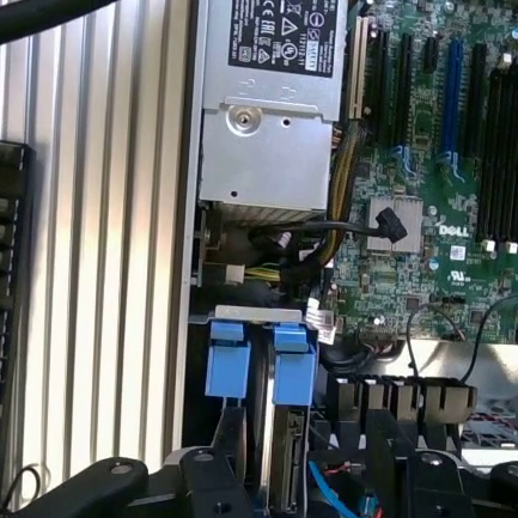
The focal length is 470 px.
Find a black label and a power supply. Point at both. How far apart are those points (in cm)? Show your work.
Black label: pixel (290, 29), depth ≈ 22.3 cm
Power supply: pixel (262, 144), depth ≈ 22.6 cm
Gap across the image ≈ 5.6 cm
Depth gap = 22.6 - 22.3 = 0.3 cm
Straight-line distance = sqrt(gap across the image^2 + depth gap^2) = sqrt(5.6^2 + 0.3^2) = 5.6 cm
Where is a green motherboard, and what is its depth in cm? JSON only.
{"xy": [492, 281], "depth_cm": 40.3}
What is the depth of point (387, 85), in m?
0.376
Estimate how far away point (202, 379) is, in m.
0.255
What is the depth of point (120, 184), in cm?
38.2
